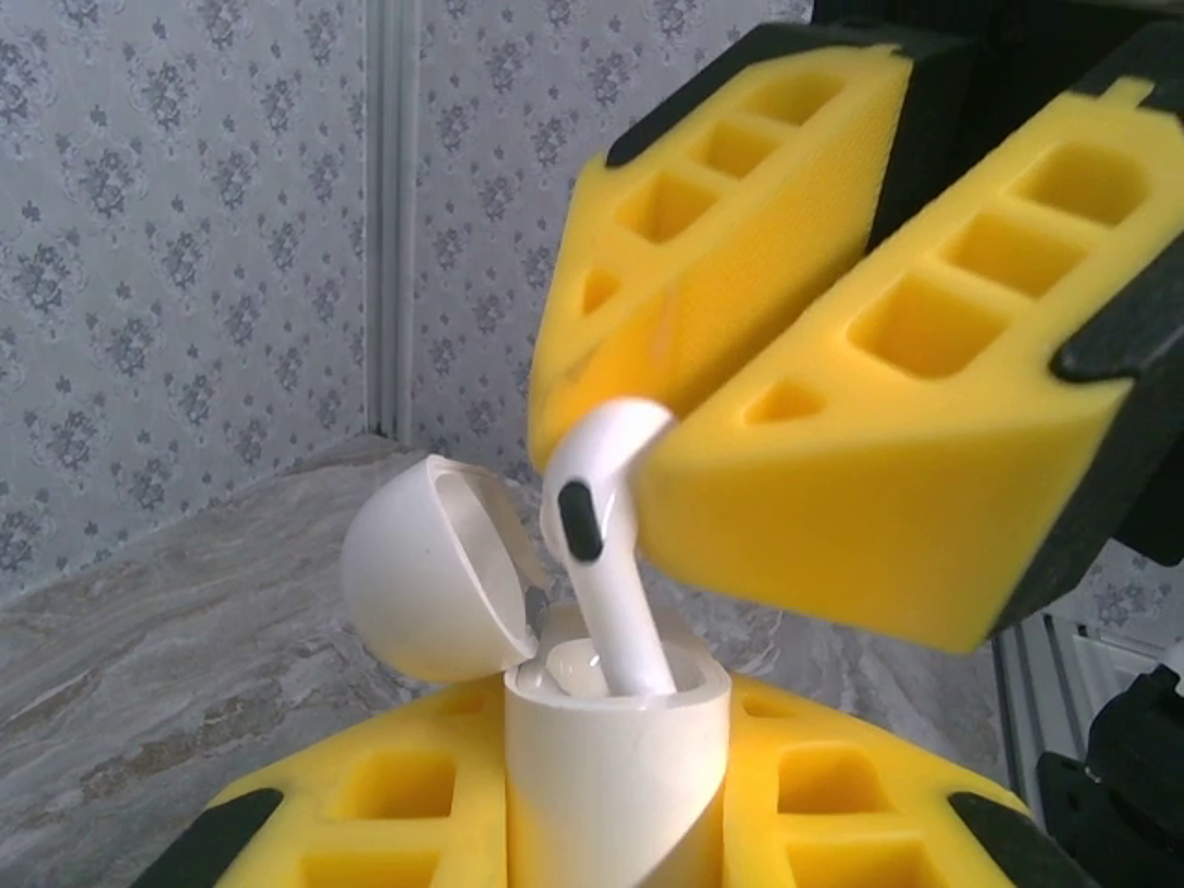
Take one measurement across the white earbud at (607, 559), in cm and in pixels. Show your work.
Physical size ≈ 2.5 cm
Edge pixels: (606, 404), (608, 685)
Apparent size = √((608 - 606)² + (685 - 404)²) = 281 px
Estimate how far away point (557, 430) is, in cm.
6.6
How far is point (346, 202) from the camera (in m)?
0.78
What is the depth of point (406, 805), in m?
0.07
